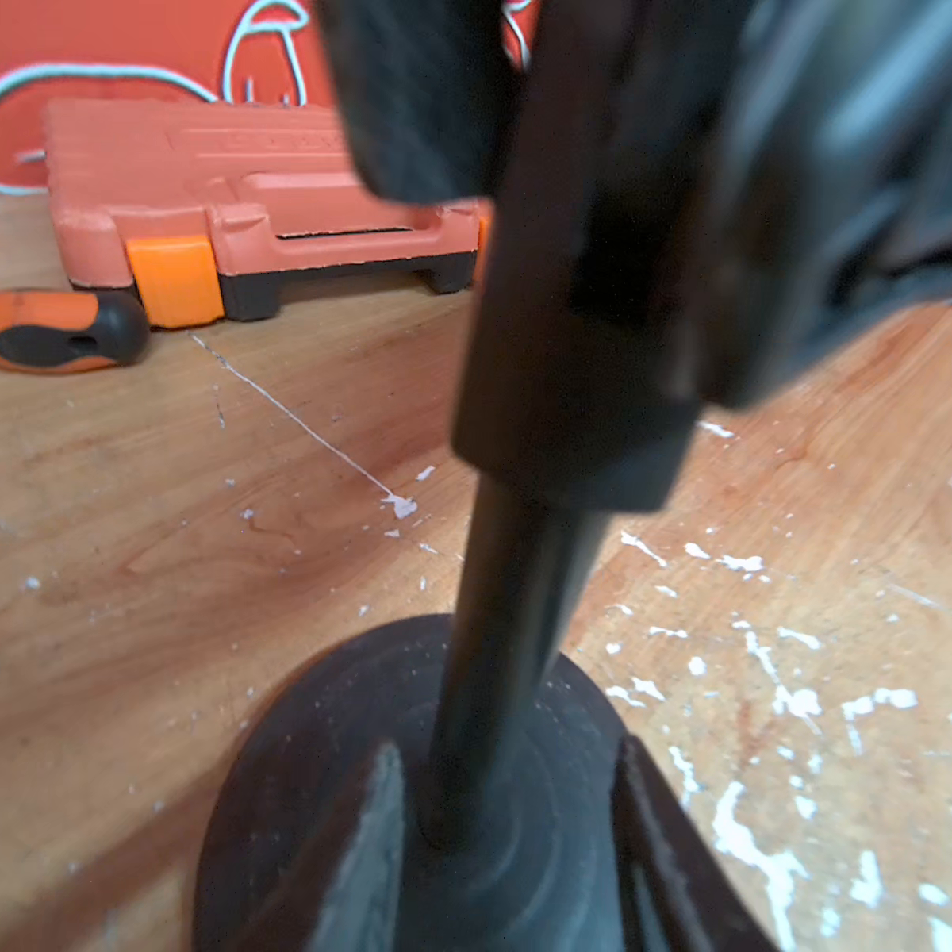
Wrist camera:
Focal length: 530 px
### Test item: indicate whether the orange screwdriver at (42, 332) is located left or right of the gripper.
left

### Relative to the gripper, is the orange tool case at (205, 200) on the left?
Yes.

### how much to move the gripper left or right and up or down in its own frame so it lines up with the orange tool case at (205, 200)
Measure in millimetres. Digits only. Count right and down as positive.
(-146, -77)

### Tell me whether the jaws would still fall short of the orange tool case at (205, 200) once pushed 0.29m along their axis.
No.

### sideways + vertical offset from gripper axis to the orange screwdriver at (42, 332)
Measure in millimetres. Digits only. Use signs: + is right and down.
(-193, -32)

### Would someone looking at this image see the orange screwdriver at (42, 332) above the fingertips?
Yes.

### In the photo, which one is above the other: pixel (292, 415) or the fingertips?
Pixel (292, 415).

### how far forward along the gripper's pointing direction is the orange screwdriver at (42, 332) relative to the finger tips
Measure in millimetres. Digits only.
159

